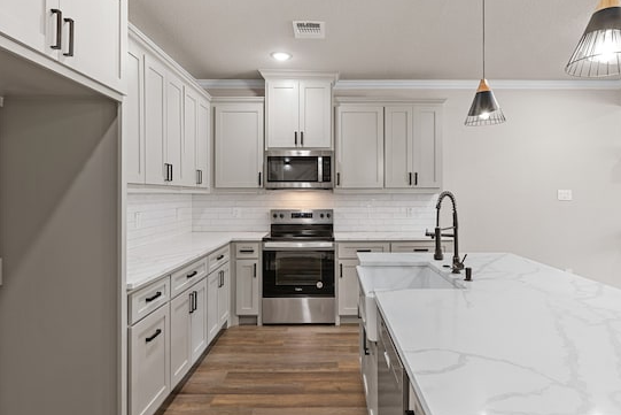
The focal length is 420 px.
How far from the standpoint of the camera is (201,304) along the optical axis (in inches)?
133

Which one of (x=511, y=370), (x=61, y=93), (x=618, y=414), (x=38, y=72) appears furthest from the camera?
(x=61, y=93)

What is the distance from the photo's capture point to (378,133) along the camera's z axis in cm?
448

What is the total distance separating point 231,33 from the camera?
3.41 meters

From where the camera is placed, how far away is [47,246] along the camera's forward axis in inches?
75.6

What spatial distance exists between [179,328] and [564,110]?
15.1ft

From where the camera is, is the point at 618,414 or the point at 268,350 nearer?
the point at 618,414

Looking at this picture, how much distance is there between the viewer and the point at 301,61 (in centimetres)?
405

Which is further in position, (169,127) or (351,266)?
(351,266)

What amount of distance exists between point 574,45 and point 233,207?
3.72 m

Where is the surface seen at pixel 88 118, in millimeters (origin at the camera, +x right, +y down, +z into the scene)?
(-962, -386, 1886)

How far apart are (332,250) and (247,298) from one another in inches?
38.5

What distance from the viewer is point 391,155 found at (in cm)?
449

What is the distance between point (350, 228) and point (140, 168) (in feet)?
8.62

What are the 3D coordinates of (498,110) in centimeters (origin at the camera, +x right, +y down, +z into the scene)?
(118, -60, 258)

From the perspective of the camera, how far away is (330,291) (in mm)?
4297

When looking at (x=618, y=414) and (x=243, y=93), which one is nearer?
(x=618, y=414)

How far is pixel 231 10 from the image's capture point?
2991 millimetres

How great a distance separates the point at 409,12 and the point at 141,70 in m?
1.87

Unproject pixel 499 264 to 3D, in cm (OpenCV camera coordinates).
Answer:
(108, 32, 237)

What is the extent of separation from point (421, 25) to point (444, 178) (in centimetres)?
202

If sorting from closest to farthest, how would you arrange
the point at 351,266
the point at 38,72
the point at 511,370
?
the point at 511,370 → the point at 38,72 → the point at 351,266

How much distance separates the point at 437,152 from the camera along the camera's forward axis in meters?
4.49
